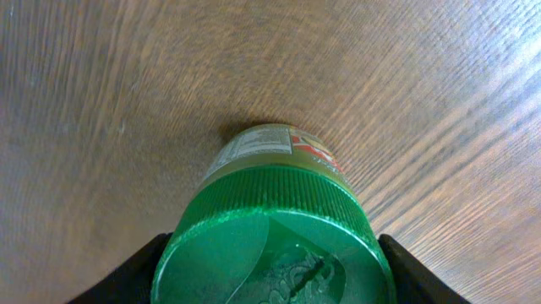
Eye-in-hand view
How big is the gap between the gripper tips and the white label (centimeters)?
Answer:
approximately 4 centimetres
